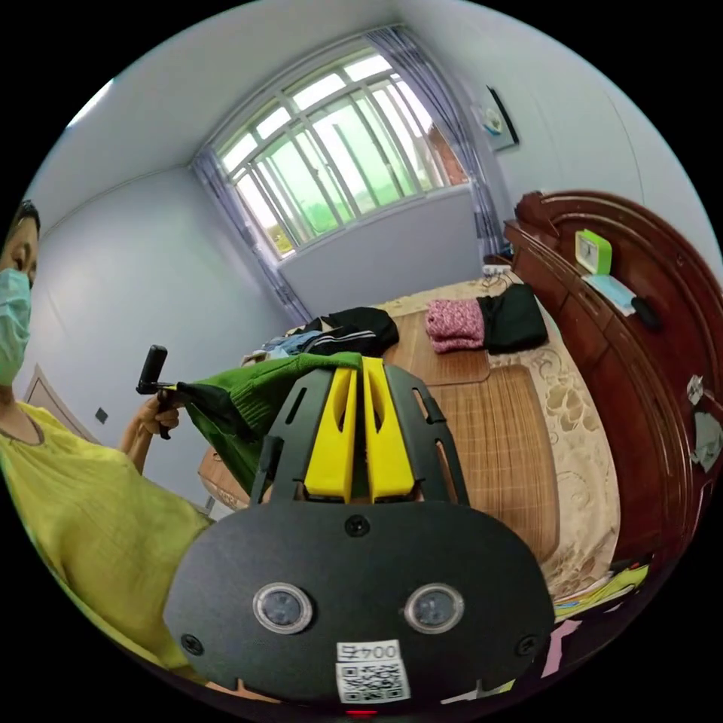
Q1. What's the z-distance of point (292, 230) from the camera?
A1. ~2.44 m

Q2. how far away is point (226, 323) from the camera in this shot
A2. ~2.28 m

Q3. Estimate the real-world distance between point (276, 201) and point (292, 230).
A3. ~0.47 m

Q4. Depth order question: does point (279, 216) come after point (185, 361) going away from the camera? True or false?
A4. true

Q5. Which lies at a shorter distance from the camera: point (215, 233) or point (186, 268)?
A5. point (186, 268)

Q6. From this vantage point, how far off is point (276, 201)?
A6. ~2.12 m

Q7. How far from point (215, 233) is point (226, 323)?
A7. ~1.29 m

